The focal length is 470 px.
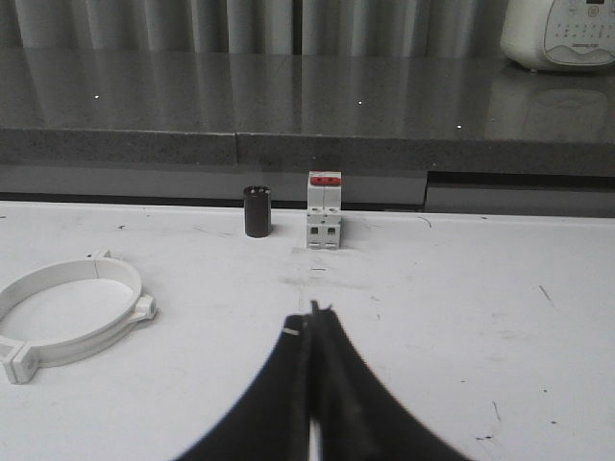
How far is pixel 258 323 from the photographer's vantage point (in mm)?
398

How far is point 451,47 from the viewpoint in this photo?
1.128 meters

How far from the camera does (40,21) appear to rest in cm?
112.3

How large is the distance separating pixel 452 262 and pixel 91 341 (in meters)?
0.338

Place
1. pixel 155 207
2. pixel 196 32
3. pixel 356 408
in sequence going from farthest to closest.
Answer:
pixel 196 32
pixel 155 207
pixel 356 408

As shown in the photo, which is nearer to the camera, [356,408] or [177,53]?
[356,408]

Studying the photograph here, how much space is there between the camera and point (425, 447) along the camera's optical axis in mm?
63

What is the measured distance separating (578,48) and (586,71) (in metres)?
0.093

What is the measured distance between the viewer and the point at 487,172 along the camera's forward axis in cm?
55.9

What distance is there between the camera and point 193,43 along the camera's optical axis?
1.137 meters

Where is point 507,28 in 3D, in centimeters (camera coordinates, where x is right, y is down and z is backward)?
(39.0, -36.7, -91.6)

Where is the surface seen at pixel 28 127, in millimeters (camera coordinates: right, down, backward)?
(-326, -109, -563)

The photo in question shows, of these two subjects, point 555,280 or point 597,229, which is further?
point 597,229

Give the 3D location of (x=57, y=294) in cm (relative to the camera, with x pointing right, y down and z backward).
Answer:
(-22.5, 6.8, -43.3)

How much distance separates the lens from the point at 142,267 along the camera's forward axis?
47.3cm

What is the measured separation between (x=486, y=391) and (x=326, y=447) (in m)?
0.301

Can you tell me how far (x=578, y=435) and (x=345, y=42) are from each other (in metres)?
0.988

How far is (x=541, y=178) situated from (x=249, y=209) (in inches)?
13.93

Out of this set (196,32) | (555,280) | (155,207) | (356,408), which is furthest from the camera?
(196,32)

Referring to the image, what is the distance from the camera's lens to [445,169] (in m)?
0.558

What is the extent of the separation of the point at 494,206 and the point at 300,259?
10.34 inches

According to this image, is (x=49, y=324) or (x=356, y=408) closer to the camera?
(x=356, y=408)

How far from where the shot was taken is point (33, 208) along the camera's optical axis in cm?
58.4
